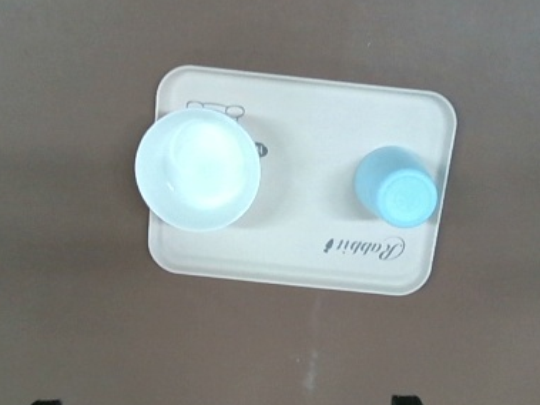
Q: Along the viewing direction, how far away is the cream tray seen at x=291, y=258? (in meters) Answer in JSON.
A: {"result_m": 0.601}
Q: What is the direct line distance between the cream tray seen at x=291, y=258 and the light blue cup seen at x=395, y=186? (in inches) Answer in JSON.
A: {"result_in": 6.3}
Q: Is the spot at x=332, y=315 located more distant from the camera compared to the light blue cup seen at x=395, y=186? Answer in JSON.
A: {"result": true}
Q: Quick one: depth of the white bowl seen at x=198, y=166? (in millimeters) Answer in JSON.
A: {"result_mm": 559}
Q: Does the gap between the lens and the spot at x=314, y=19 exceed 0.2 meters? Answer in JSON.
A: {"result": true}
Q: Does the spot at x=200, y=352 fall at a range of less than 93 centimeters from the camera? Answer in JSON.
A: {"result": true}
